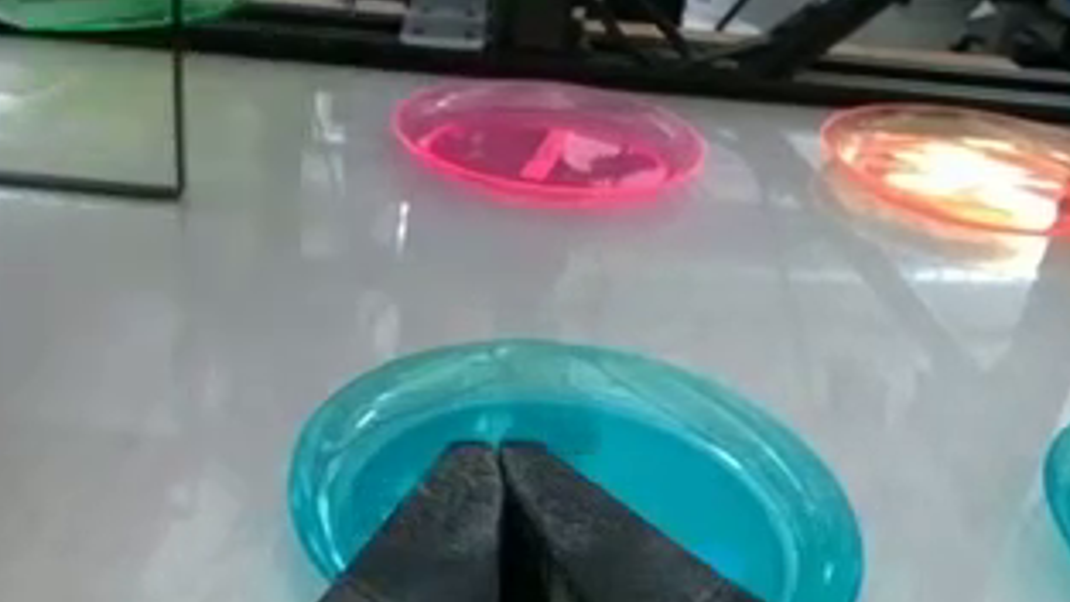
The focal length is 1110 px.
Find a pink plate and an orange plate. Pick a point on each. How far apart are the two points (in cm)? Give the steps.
Pink plate: pixel (552, 141), depth: about 56.0 cm
Orange plate: pixel (989, 169), depth: about 56.2 cm
Difference in the image plane: about 22.5 cm
Depth difference = 56.2 - 56.0 = 0.2 cm
Total distance = sqrt(difference in the image plane^2 + depth difference^2) = sqrt(22.5^2 + 0.2^2) = 22.5 cm
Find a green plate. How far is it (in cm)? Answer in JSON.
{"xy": [104, 5], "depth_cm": 69.6}
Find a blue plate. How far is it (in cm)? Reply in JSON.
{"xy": [692, 460], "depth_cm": 33.1}
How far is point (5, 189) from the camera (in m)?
0.487
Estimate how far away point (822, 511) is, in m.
0.308
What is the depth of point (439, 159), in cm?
53.2
